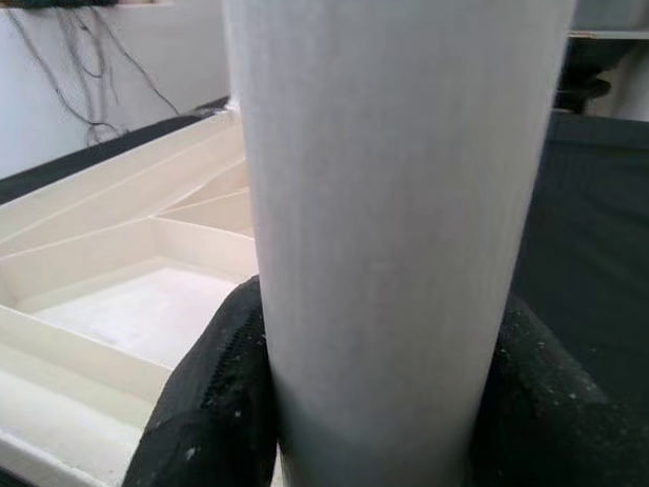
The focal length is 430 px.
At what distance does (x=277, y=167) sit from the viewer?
0.175 ft

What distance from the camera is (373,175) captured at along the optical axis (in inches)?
1.93

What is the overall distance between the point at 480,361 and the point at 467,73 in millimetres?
39

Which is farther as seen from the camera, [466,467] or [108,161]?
[108,161]

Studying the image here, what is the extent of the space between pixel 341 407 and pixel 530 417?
2.6cm

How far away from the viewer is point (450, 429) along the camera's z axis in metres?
0.063

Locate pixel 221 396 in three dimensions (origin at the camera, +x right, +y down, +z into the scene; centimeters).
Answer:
(-1.4, 2.1, 5.9)

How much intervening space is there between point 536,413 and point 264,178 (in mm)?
48

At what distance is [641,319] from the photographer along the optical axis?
250 millimetres

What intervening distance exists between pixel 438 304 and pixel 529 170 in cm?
2.1

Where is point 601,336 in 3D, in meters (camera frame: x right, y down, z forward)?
(0.157, 0.053, 0.240)

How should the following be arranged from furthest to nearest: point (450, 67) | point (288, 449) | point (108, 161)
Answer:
point (108, 161) > point (288, 449) > point (450, 67)

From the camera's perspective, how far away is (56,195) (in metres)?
0.295

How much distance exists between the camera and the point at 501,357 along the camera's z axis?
0.207 ft

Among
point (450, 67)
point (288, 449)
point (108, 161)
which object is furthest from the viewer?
point (108, 161)

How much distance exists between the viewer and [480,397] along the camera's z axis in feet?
0.215

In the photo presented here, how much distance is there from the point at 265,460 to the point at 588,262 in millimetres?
306

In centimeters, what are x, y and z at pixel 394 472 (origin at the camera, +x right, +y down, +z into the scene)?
(1.1, 3.4, 6.4)

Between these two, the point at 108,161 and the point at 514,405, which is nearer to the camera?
the point at 514,405

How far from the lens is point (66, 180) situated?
0.307m

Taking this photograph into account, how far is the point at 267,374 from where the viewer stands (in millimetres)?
66

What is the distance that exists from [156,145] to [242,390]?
14.24 inches

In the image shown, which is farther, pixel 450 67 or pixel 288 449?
pixel 288 449
